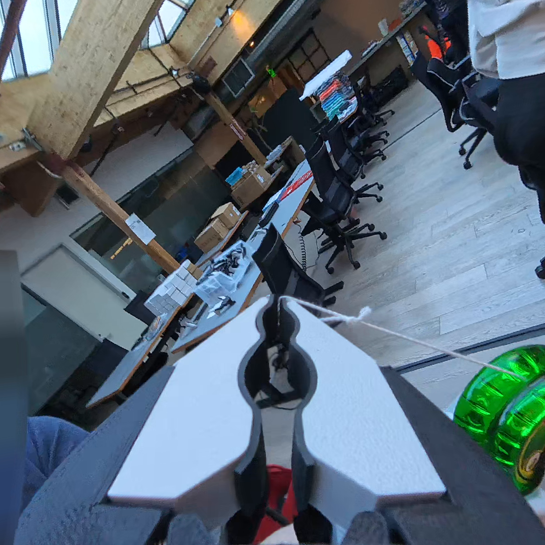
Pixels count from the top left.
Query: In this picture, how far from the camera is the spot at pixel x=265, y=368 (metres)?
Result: 0.106 metres
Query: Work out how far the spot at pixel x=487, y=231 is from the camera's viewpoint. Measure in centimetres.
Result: 242.6 centimetres
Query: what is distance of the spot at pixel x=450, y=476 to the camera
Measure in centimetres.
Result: 6.1 centimetres
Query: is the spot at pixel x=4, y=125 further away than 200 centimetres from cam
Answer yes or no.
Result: Yes
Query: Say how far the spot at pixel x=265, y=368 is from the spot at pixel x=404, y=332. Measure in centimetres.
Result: 228.3 centimetres
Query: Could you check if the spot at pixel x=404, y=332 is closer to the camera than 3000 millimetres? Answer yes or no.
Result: Yes
